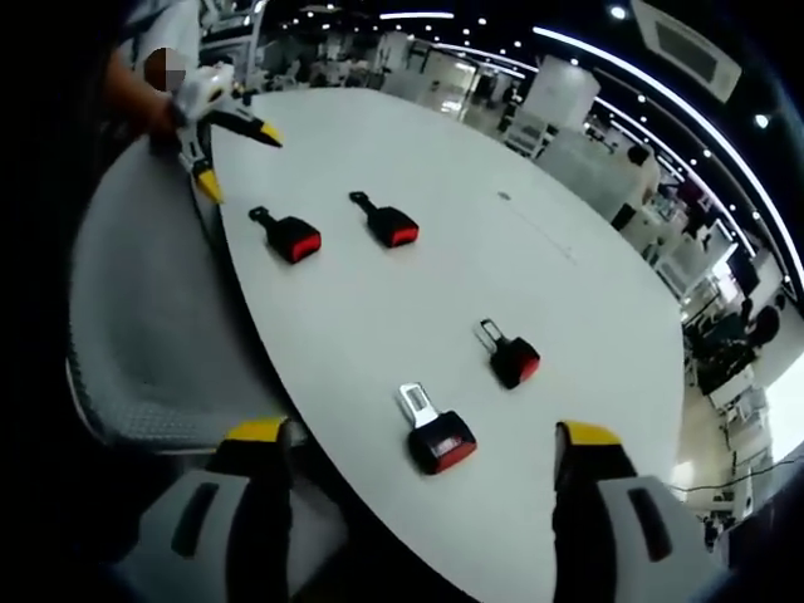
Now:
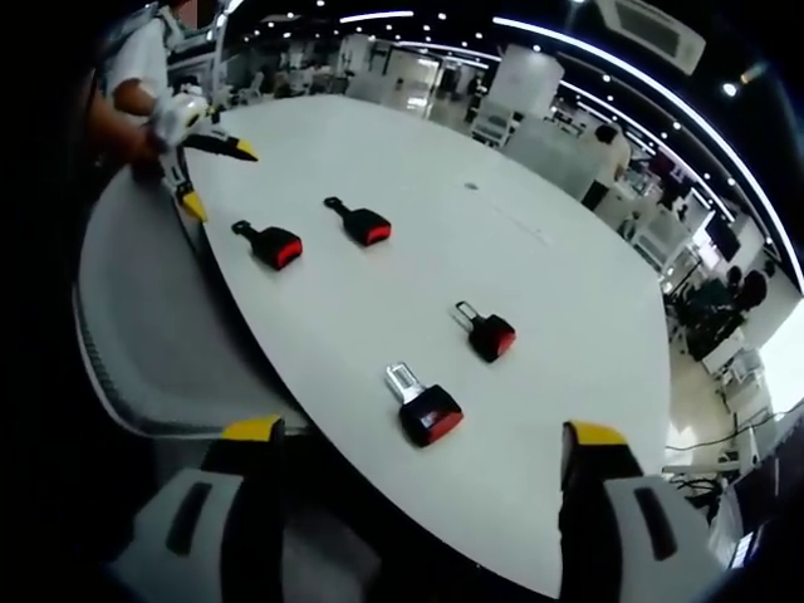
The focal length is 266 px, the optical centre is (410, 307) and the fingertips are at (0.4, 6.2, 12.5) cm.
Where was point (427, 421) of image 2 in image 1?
[437, 450]
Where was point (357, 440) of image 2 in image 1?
[360, 461]
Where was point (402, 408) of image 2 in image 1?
[412, 433]
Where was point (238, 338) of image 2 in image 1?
[242, 336]
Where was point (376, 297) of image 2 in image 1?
[396, 305]
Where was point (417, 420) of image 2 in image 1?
[427, 447]
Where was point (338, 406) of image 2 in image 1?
[343, 423]
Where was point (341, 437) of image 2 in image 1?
[342, 457]
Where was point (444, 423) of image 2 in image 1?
[455, 453]
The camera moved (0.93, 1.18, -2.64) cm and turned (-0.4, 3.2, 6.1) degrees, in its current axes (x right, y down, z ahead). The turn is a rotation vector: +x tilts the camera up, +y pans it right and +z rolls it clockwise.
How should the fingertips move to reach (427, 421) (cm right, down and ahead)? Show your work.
Match in image 1: (437, 450)
Lens distortion: too large to triangulate
Depth by eye: about 22.6 cm
Right of the camera: about 1.5 cm
Down from the camera: about 10.4 cm
From the fingertips = (right, down, depth) - fingertips = (1.5, 10.4, 22.6) - (0.4, 6.2, 12.5) = (1.1, 4.2, 10.1) cm
Between the fingers? no
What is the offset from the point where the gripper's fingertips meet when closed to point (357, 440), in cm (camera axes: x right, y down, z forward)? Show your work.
Match in image 1: (360, 461)
Lens distortion: too large to triangulate
Depth by eye: about 22.3 cm
Right of the camera: about -5.0 cm
Down from the camera: about 12.4 cm
From the fingertips = (right, down, depth) - fingertips = (-5.0, 12.4, 22.3) - (0.4, 6.2, 12.5) = (-5.4, 6.2, 9.8) cm
Between the fingers? no
